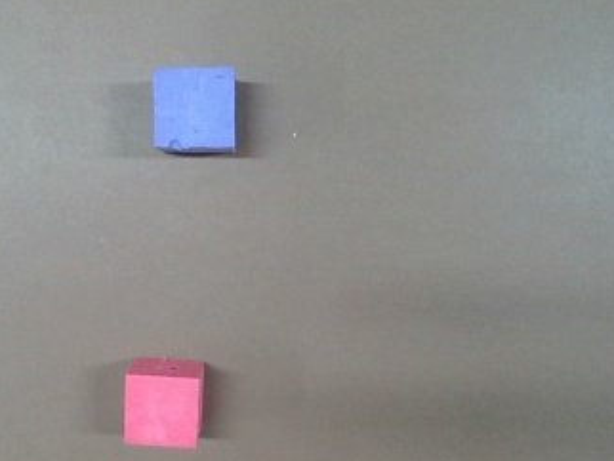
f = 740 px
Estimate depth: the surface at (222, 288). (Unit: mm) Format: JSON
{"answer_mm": 629}

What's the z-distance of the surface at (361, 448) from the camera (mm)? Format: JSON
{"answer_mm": 646}

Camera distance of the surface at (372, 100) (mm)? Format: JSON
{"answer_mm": 632}

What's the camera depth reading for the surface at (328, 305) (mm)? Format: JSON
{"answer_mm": 638}

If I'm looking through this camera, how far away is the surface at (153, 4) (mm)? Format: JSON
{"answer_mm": 613}

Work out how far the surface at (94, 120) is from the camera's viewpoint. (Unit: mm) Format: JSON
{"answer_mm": 613}

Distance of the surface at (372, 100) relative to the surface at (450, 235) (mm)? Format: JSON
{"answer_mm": 129}

